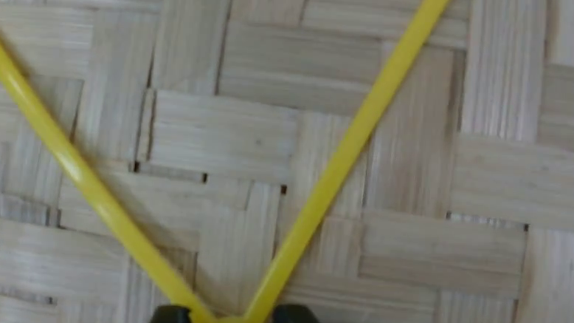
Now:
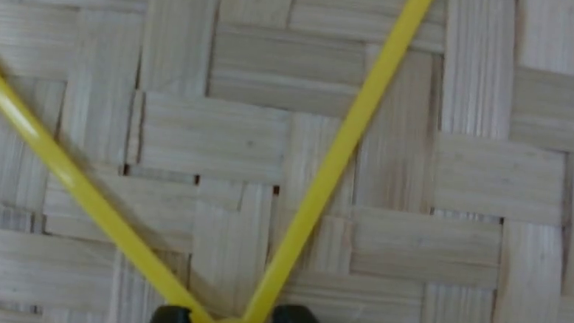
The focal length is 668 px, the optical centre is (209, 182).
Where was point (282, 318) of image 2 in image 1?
on the gripper
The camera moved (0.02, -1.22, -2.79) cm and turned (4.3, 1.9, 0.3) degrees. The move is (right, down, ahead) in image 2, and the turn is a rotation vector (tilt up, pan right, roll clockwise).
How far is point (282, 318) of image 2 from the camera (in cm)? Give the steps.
In image 1: it moves with the camera, so can't triangulate
Depth: about 10.8 cm
